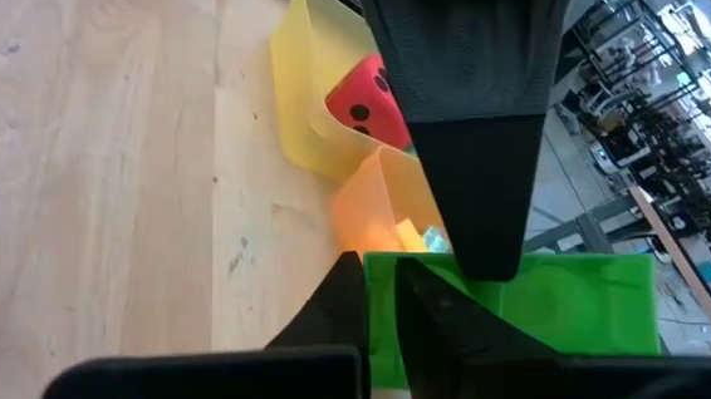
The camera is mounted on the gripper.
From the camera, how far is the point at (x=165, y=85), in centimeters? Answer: It's about 29.3 centimeters away.
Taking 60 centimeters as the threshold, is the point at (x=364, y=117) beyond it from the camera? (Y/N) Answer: N
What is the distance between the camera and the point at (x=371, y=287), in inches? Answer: That's 3.3 inches.
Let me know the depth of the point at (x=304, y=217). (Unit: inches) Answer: 12.8 inches from the camera.
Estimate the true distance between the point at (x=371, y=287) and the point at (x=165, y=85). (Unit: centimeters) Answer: approx 27.2 centimeters
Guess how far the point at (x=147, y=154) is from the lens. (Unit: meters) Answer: Approximately 0.256 meters.
